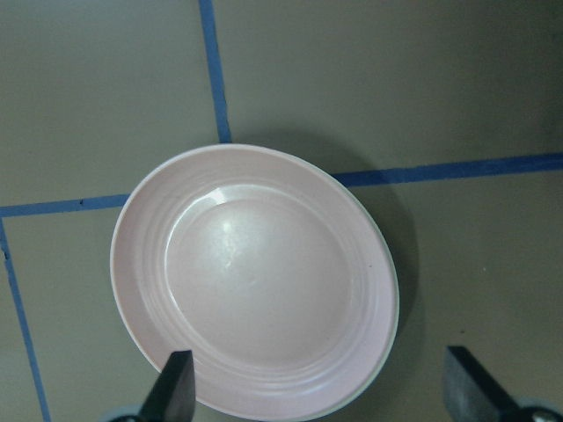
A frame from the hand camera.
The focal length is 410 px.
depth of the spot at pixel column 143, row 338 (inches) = 12.5
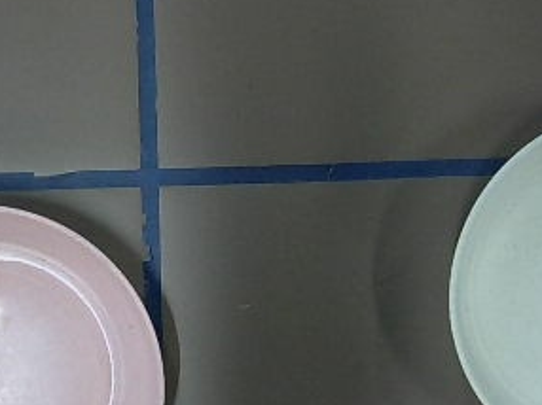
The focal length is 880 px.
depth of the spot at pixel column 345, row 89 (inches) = 19.6
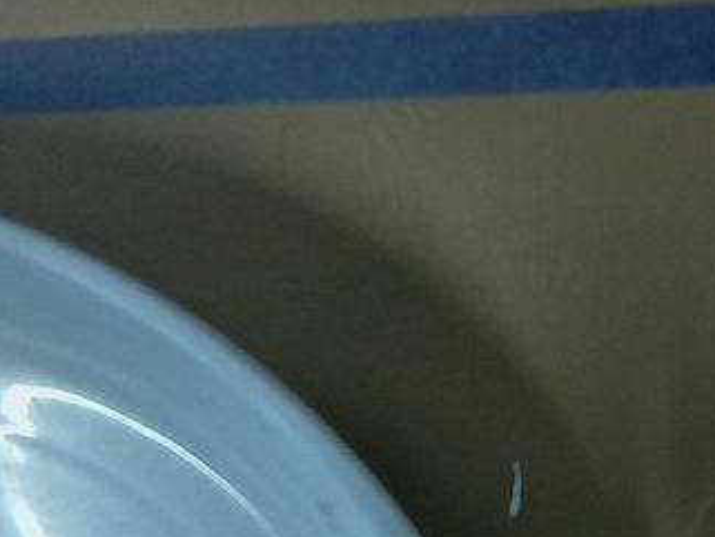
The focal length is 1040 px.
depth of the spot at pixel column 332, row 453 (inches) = 5.6
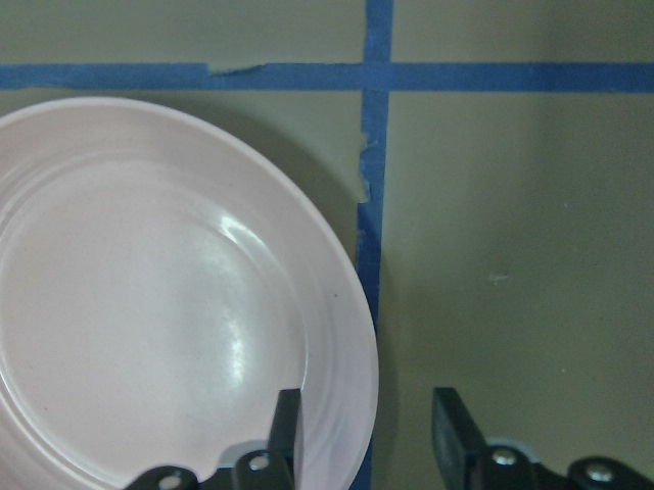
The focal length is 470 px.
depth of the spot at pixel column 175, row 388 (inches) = 8.3
